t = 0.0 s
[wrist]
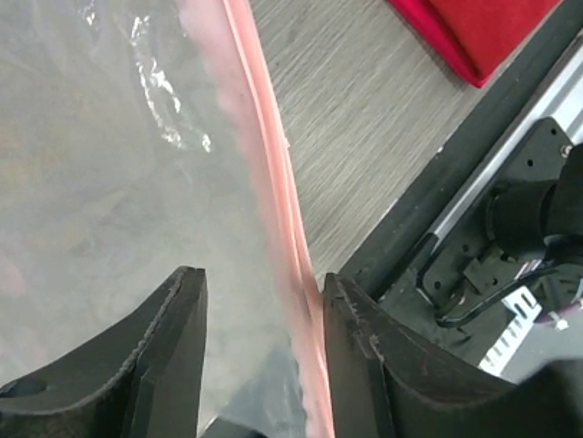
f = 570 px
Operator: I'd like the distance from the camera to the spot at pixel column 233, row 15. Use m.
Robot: 0.12 m
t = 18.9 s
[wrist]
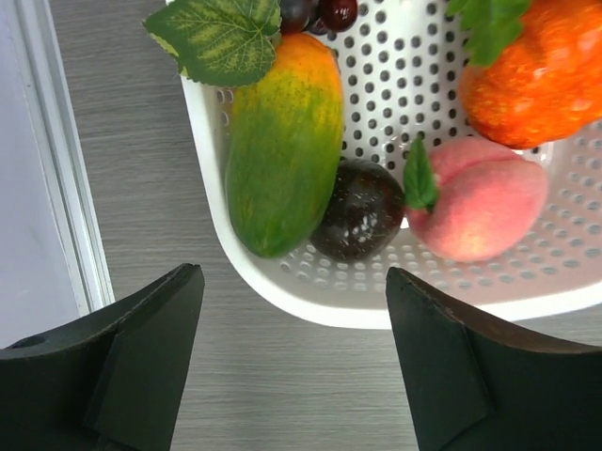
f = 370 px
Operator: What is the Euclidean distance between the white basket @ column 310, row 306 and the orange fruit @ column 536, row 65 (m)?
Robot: 0.16 m
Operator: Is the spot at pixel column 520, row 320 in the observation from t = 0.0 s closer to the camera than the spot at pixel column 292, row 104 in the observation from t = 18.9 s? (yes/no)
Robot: No
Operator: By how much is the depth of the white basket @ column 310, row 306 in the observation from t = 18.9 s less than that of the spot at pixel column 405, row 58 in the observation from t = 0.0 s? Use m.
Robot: 0.25 m
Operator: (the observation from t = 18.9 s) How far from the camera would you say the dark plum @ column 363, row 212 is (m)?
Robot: 0.21 m
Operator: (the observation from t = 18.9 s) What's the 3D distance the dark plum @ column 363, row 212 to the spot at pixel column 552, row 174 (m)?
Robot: 0.13 m
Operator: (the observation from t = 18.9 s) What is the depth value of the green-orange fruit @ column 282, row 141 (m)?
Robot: 0.16 m
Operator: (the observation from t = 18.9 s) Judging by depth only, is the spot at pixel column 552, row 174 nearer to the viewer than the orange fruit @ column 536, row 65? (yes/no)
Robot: No
